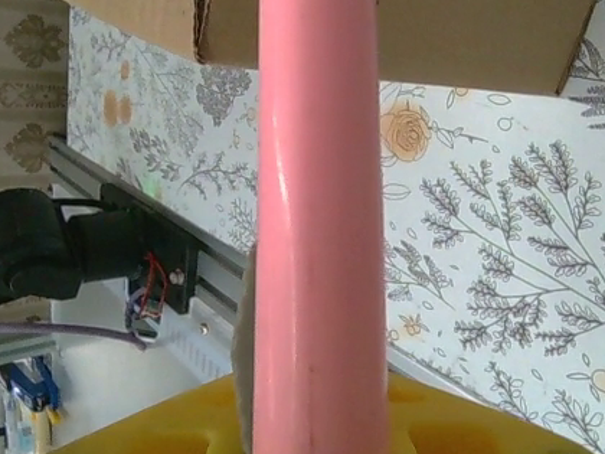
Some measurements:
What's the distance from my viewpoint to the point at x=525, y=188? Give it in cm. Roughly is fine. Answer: In this image, the depth of the point at x=525, y=188 is roughly 24 centimetres.
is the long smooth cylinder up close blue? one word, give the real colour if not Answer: Pink
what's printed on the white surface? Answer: It has a botanical print of leafy sprigs with some orange flowers.
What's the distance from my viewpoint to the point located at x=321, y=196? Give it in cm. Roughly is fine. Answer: The depth of the point located at x=321, y=196 is 5 centimetres.
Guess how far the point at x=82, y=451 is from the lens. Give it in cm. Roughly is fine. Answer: The estimated depth of the point at x=82, y=451 from the camera is 7 centimetres.
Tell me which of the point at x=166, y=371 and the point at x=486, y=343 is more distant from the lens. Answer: Of the point at x=166, y=371 and the point at x=486, y=343, the camera is farther from the point at x=166, y=371.
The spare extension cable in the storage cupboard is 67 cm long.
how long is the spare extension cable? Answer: The spare extension cable is 67 cm long.
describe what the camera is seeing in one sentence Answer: A pink cylindrical object is close to the camera between yellow gripper parts, with a floral-patterned surface, some cardboard and a metal rail with black hardware behind it.
